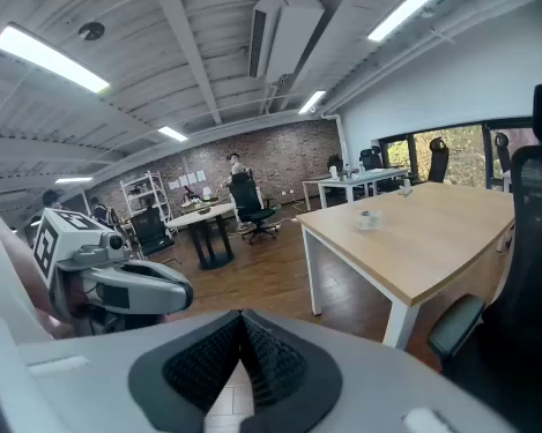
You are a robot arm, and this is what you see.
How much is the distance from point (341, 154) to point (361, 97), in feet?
Roughly 5.7 feet in a straight line.

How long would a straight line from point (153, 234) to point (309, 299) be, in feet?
Somewhere around 7.9 feet.

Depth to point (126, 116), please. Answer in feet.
Depth: 7.6 feet.

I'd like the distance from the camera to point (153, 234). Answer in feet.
7.7 feet or so.

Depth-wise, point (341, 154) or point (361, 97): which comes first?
Point (361, 97), by the look of it.

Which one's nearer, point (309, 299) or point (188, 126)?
Point (309, 299) is closer to the camera.

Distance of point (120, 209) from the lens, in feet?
I'd estimate 14.0 feet.

